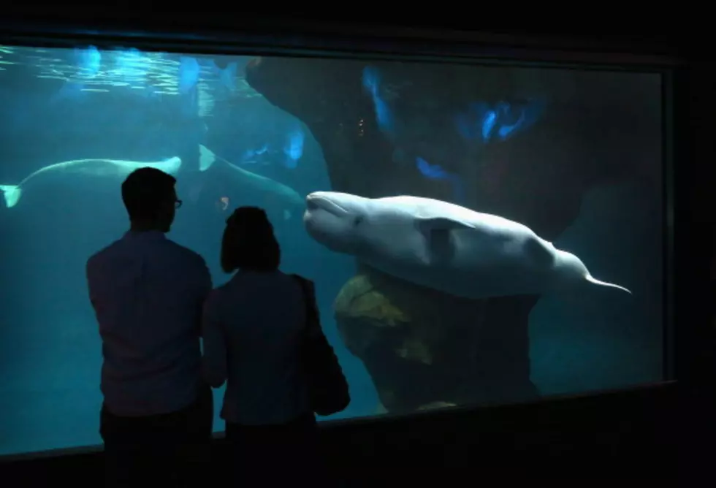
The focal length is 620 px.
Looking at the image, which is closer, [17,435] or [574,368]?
[17,435]

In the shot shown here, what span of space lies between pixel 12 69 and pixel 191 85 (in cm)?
293

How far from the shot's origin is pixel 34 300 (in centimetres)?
956

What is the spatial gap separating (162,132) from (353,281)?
6277 mm

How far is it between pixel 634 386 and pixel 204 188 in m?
8.15

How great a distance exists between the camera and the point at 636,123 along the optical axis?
20.2 ft

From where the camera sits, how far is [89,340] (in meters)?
10.4

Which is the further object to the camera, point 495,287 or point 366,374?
point 366,374

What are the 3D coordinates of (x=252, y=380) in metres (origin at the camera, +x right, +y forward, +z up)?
(-0.36, 2.14, -0.47)

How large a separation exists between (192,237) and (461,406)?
26.8 ft

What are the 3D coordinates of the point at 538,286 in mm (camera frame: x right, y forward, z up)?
(1554, 5320, -367)

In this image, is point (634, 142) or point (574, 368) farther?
point (574, 368)

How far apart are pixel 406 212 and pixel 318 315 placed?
253 cm

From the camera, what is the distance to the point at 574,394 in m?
4.06

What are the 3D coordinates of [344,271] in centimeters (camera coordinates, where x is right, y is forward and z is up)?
(-22, 1008, -45)

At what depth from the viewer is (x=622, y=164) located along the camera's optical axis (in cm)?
631

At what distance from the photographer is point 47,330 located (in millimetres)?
9352

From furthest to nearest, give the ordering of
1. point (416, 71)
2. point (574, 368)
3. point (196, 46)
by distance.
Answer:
1. point (574, 368)
2. point (416, 71)
3. point (196, 46)

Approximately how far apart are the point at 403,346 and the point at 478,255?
156 centimetres

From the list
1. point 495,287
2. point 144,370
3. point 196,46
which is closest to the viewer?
point 144,370

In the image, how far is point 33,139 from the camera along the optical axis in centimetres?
1086

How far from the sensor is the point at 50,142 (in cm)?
1124

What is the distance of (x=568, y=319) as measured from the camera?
998cm
